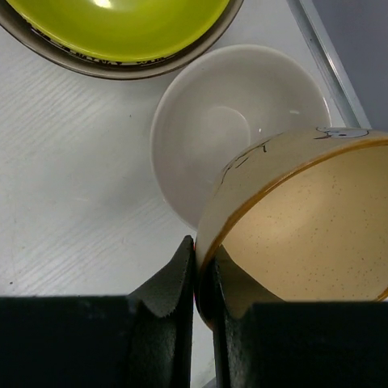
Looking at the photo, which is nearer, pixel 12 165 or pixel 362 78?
pixel 12 165

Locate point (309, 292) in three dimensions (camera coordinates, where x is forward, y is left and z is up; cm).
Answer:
(16.2, -6.0, -5.2)

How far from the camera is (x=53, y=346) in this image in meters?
0.03

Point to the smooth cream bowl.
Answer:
(220, 130)

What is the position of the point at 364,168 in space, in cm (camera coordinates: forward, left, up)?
(13.9, -7.6, 1.1)

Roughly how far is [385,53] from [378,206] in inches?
6.67

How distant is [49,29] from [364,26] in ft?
0.78

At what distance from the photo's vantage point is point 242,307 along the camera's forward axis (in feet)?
0.23

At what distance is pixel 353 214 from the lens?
157 millimetres

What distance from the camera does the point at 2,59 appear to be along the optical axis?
0.20m

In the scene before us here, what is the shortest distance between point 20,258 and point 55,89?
124mm

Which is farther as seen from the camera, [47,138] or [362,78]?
[362,78]

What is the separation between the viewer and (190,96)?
0.22 metres

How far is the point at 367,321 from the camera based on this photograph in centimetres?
3.2

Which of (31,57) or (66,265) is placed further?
(66,265)

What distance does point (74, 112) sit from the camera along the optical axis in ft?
0.72

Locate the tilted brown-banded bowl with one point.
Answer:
(337, 234)

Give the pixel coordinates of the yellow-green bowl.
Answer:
(119, 24)

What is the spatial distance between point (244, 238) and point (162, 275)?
0.07 m

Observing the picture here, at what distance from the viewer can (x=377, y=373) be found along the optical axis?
0.03 metres
